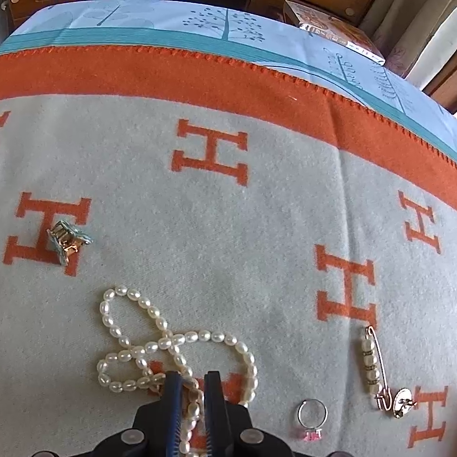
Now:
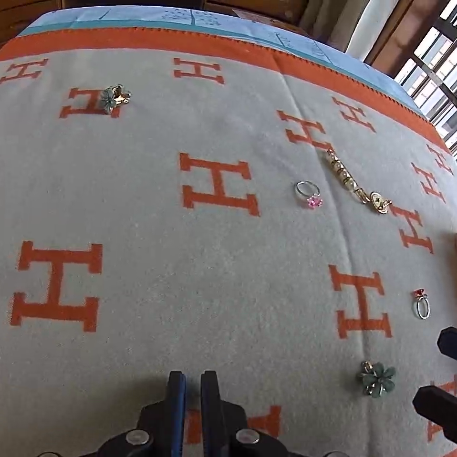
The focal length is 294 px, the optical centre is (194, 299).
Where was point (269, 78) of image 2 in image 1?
[318, 163]
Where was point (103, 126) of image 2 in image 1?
[55, 291]
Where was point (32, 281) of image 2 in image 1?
out of view
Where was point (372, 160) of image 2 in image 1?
[421, 318]
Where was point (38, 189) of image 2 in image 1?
out of view
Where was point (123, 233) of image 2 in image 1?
out of view
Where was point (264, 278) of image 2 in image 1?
out of view
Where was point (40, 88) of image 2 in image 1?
out of view
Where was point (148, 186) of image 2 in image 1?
[105, 414]
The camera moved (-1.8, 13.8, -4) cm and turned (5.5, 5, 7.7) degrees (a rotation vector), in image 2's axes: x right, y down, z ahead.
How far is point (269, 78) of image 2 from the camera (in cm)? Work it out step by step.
Match in image 1: (318, 163)
Lens distortion: too large to triangulate
Estimated depth ~ 22.6 cm
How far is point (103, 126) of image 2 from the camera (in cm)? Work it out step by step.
Match in image 1: (55, 291)
Lens distortion: too large to triangulate
Estimated depth ~ 16.9 cm
